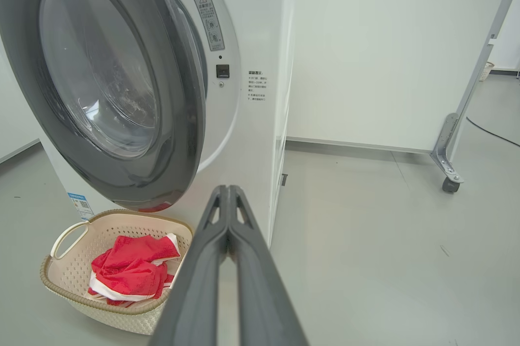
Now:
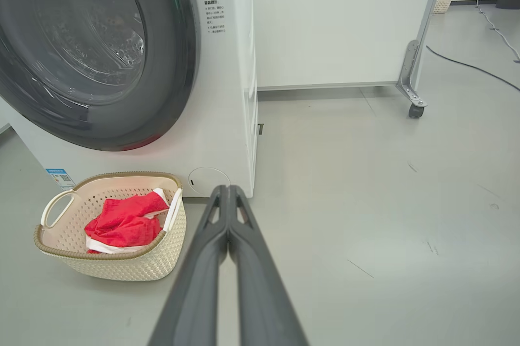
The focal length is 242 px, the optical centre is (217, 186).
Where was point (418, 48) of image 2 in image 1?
[457, 121]
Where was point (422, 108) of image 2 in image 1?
[457, 184]
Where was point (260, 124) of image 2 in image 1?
[284, 174]
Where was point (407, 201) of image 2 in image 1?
[436, 288]
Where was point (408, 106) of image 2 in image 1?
[442, 179]
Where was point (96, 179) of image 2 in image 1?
[113, 214]
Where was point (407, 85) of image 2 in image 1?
[442, 157]
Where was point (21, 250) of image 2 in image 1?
[26, 271]
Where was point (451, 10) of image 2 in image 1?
[490, 79]
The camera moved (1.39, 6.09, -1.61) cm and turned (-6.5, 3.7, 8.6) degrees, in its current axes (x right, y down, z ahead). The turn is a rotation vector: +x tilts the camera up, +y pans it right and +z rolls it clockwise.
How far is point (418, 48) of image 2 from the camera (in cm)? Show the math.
Match in image 1: (457, 121)
Lens distortion: too large to triangulate
Depth by eye: about 85.4 cm
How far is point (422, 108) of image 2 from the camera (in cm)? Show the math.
Match in image 1: (457, 184)
Lens distortion: too large to triangulate
Depth by eye: about 83.8 cm
